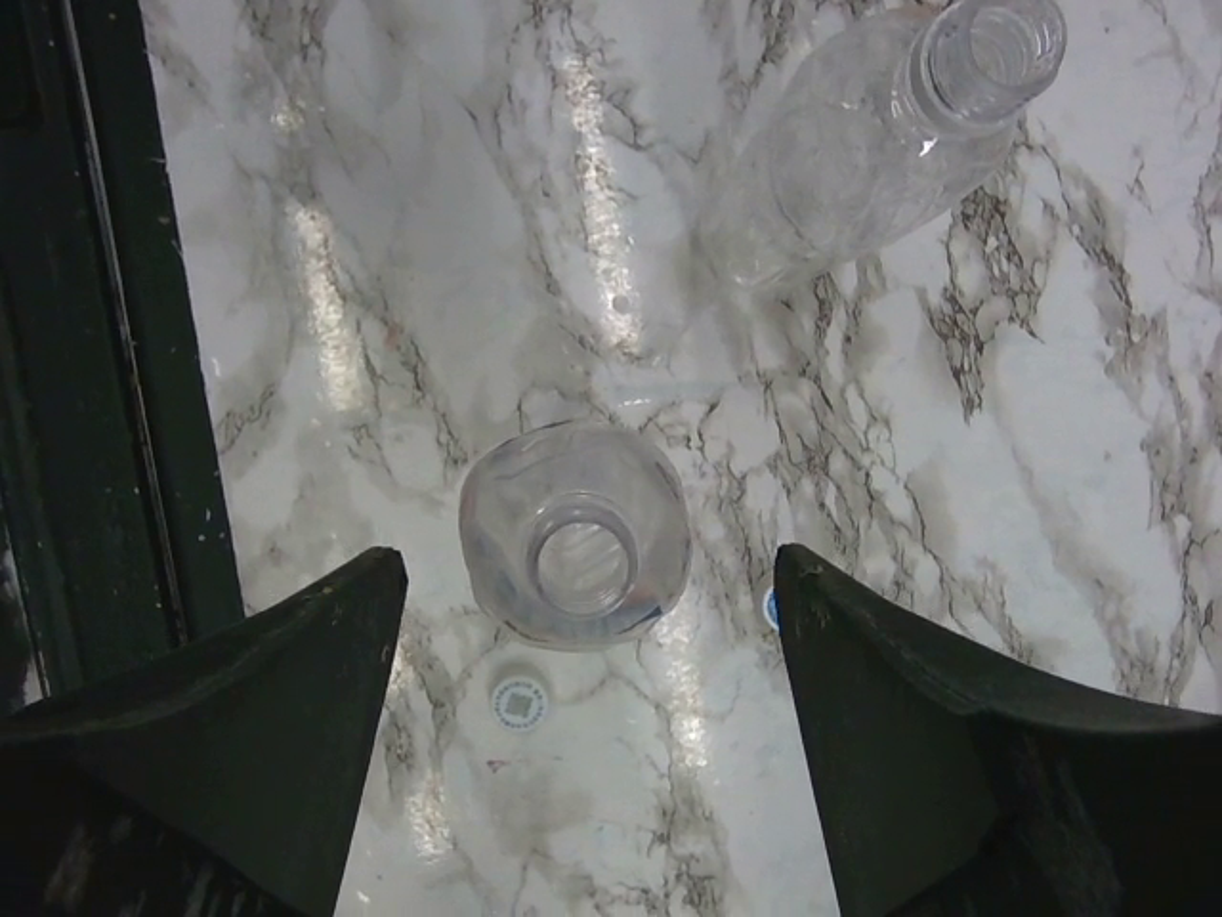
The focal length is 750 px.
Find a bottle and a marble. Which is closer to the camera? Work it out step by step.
Bottle: at (892, 123), depth ≈ 19.8 cm
Marble: at (434, 199), depth ≈ 35.9 cm
Comparison: 19.8 < 35.9
Closer to the camera: bottle
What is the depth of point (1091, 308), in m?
0.390
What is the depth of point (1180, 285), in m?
0.394
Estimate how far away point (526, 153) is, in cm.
36.1
